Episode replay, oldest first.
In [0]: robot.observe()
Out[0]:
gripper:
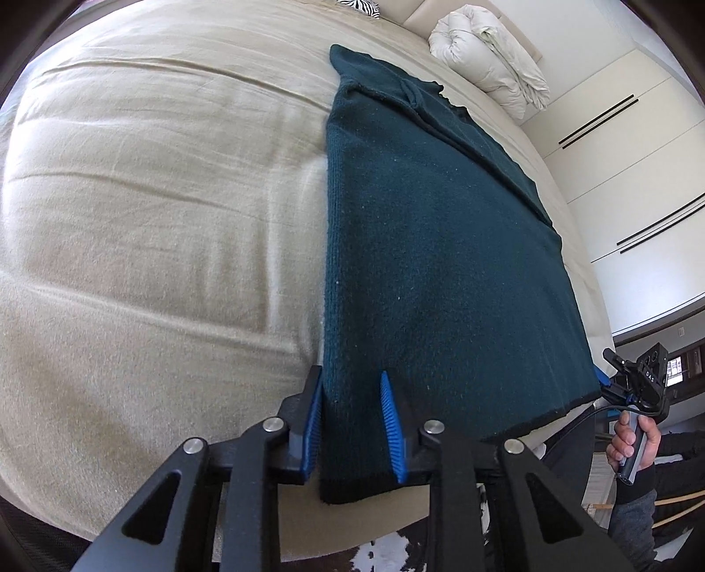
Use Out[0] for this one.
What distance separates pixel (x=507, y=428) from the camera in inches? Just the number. 5.9
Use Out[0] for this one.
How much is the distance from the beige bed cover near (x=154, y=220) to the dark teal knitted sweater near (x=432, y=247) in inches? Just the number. 6.0
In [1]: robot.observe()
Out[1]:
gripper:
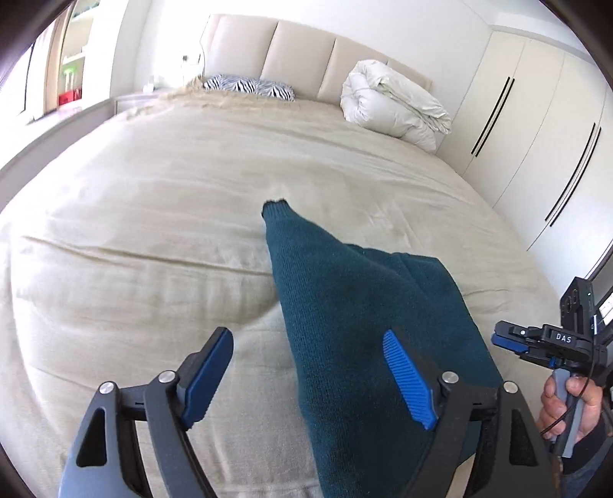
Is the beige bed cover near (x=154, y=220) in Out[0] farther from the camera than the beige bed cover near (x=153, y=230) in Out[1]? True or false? false
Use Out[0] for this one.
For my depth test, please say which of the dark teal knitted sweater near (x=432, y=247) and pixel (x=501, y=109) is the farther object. pixel (x=501, y=109)
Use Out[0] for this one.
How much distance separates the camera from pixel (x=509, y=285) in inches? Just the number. 8.2
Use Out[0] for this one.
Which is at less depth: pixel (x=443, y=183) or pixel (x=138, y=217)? pixel (x=138, y=217)
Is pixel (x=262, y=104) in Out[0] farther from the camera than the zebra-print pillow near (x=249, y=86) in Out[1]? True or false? false
